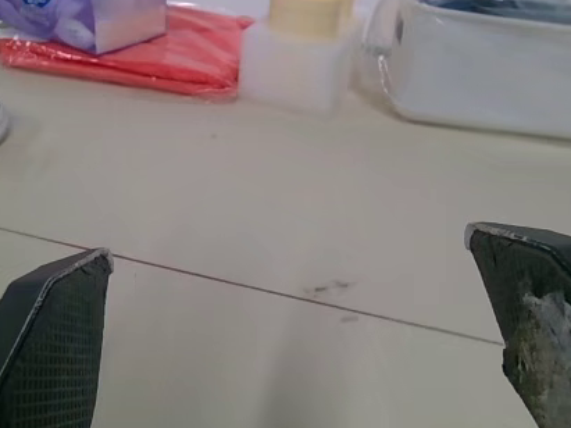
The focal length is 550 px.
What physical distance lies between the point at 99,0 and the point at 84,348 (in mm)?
413

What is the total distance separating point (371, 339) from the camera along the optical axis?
23.6 centimetres

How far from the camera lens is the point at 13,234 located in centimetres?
27.0

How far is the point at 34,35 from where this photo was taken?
18.20 inches

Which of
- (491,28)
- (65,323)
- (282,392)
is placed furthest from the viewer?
(491,28)

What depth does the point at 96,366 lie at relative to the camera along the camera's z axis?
9.1 cm

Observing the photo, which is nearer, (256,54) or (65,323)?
(65,323)

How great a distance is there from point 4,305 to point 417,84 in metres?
0.400

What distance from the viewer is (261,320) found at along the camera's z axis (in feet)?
0.775

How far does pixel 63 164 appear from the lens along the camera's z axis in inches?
12.61

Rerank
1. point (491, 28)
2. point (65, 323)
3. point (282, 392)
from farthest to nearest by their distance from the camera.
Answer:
1. point (491, 28)
2. point (282, 392)
3. point (65, 323)

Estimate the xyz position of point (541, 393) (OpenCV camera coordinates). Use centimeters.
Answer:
(3.7, 2.6, 8.0)

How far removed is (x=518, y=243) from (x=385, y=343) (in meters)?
0.157

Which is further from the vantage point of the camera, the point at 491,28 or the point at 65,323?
the point at 491,28

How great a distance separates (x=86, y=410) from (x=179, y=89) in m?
0.378

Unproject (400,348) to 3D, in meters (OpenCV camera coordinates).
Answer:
(0.048, 0.057, 0.234)

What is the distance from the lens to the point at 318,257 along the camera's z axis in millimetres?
277

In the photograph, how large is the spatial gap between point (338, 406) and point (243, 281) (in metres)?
0.077

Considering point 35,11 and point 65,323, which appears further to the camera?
point 35,11

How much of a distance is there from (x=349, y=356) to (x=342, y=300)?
0.033 m

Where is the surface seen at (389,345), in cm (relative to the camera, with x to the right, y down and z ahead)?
(4.4, 5.6, 23.4)

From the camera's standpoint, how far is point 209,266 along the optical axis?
0.261 m

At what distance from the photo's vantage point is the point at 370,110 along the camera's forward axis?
1.490ft
